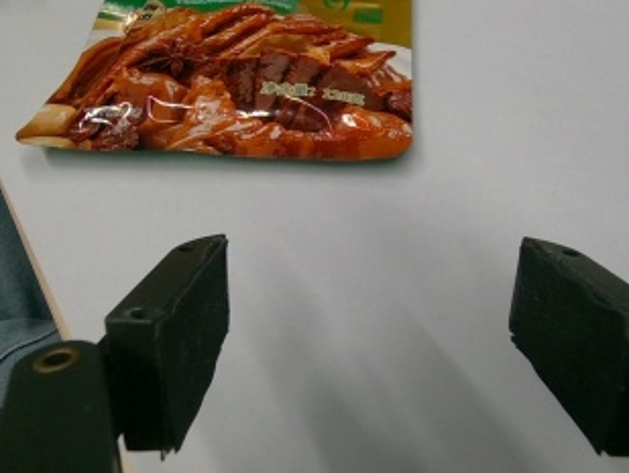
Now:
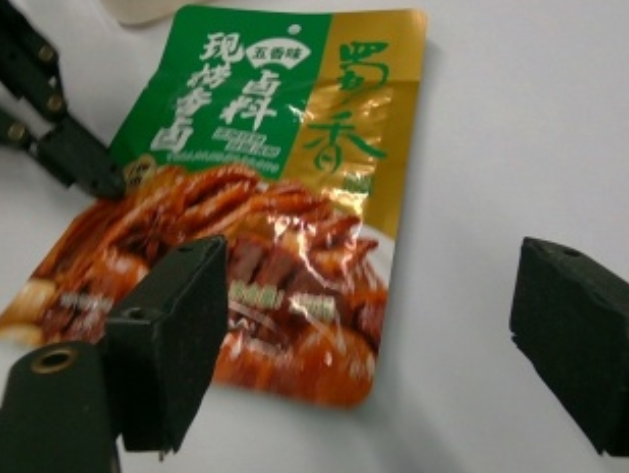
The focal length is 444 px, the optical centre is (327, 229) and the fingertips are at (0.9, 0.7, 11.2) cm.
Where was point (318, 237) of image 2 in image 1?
[339, 50]
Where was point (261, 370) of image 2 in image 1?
[303, 142]
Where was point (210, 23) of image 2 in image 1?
out of view
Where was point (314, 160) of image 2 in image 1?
[323, 1]
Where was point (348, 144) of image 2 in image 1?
out of view
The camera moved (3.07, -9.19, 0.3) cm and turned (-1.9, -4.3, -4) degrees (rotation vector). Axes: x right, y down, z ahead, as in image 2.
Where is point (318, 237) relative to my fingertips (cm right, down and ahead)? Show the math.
Match in image 1: (339, 50)
Lens distortion: small
Without the rotation = (339, 50) rotated by (1.9, 4.3, 4) degrees = (386, 34)
Parallax in y = 34 - 237 = -203 px
Pixels from centre = 34 - 229 = -195 px
Depth = (focal length * move down - pixels from centre * move ahead) / parallax = (444 * (-9.19) - (-195) * 0.3) / (-203) = (-4080.36 - (-58.5)) / (-203) = -4021.86 / (-203) = 19.8 cm
Right of the camera = (x - centre x) * depth / focal length = (318 - 327) * 19.8 / 444 = -0.4 cm
Down from the camera = (y - centre y) * depth / focal length = (237 - 229) * 19.8 / 444 = 0.4 cm
From the fingertips = (right, down, depth) - fingertips = (-0.4, 0.4, 19.8) - (0.9, 0.7, 11.2) = (-1.3, -0.3, 8.6) cm
Between the fingers? no
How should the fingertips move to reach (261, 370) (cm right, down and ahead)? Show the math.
Match in image 1: (303, 142)
Lens distortion: small
Without the rotation = (303, 142) rotated by (1.9, 4.3, 4) degrees = (343, 126)
Parallax in y = 126 - 370 = -244 px
Pixels from centre = 126 - 229 = -103 px
Depth = (focal length * move down - pixels from centre * move ahead) / parallax = (444 * (-9.19) - (-103) * 0.3) / (-244) = (-4080.36 - (-30.9)) / (-244) = -4049.46 / (-244) = 16.6 cm
Right of the camera = (x - centre x) * depth / focal length = (261 - 327) * 16.6 / 444 = -2.5 cm
Down from the camera = (y - centre y) * depth / focal length = (370 - 229) * 16.6 / 444 = 5.3 cm
From the fingertips = (right, down, depth) - fingertips = (-2.5, 5.3, 16.6) - (0.9, 0.7, 11.2) = (-3.4, 4.6, 5.4) cm
Between the fingers? no
